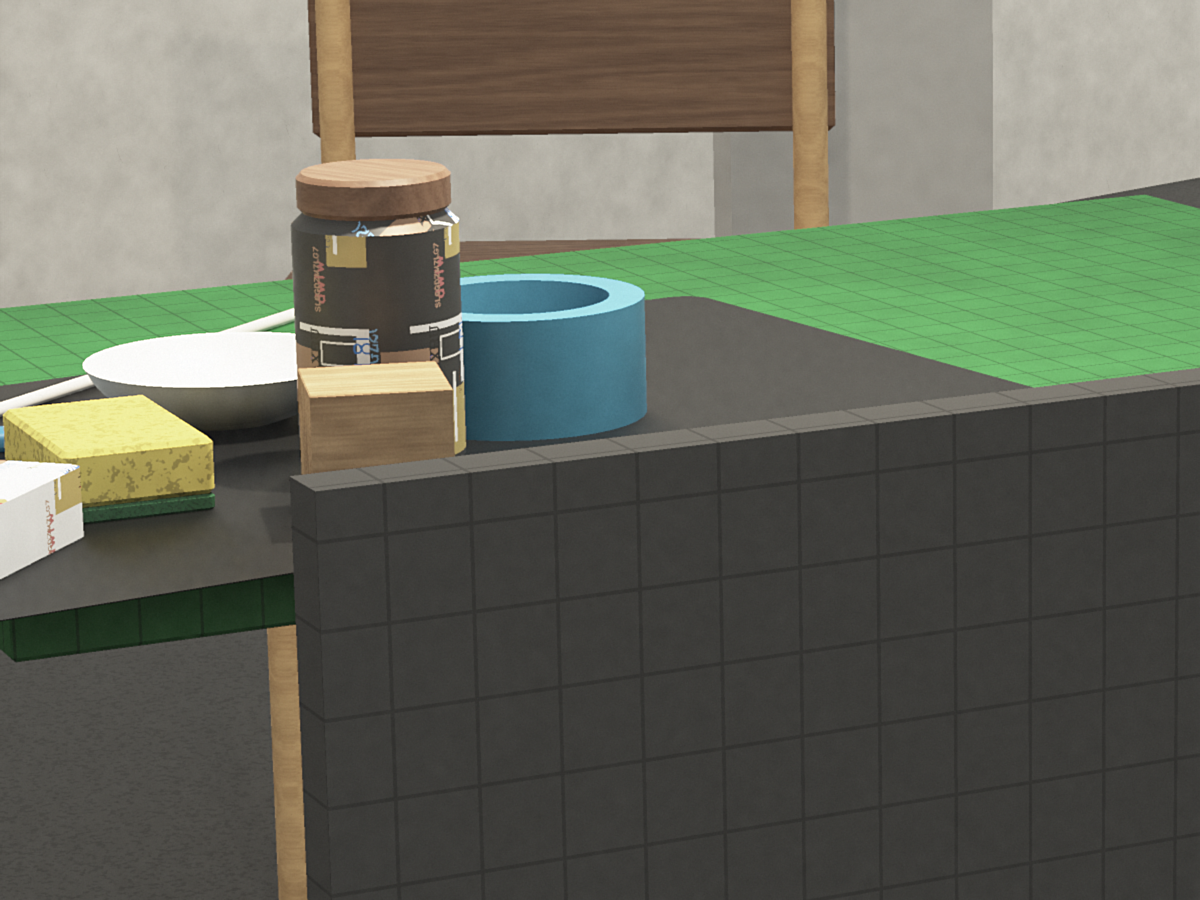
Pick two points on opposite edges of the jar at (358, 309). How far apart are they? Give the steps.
Physical size ≈ 6.3 cm
Edges: (294, 311), (460, 306)
Size in the image = √((460 − 294)² + (311 − 306)²) = 166 px
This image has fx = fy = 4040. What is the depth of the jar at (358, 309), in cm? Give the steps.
Distance from the camera = focal length × physical size / size in the image = 4040 × 6.3 / 166 = 153.3 cm
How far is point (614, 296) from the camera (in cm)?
163.0
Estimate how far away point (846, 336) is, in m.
1.78
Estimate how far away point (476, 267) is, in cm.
198.1
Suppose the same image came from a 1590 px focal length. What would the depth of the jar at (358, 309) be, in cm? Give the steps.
Distance from the camera = focal length × physical size / size in the image = 1590 × 6.3 / 166 = 60.3 cm
